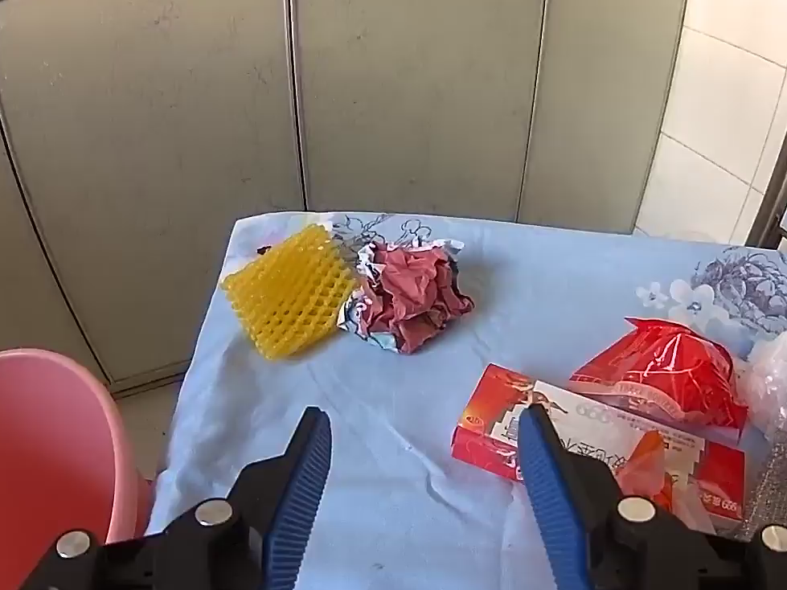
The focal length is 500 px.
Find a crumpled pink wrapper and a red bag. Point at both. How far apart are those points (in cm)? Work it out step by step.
Crumpled pink wrapper: at (416, 293), depth ~ 24.6 cm
Red bag: at (669, 372), depth ~ 19.6 cm
Gap in the image plane ~ 11.6 cm
Depth gap = 24.6 - 19.6 = 5.0 cm
Distance = sqrt(gap in the image plane**2 + depth gap**2) = sqrt(11.6**2 + 5.0**2) = 12.6 cm
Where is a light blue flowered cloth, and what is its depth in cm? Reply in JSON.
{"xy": [399, 553], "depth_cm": 18.1}
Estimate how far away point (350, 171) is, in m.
0.71
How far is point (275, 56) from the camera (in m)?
0.55
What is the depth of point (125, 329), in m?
0.67
